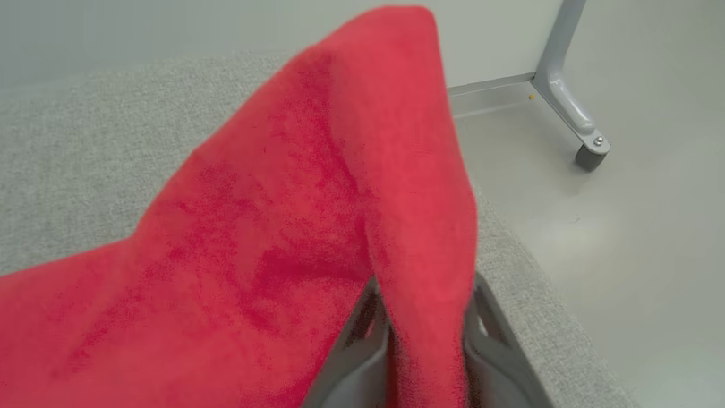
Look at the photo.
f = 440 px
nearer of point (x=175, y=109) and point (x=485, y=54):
point (x=175, y=109)
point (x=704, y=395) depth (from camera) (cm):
42.8
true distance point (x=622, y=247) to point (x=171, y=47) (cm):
61.9
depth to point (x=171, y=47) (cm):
56.1
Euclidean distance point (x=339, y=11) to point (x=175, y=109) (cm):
40.6
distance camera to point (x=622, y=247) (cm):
55.7
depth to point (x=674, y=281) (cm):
52.1
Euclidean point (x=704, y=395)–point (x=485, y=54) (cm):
58.8
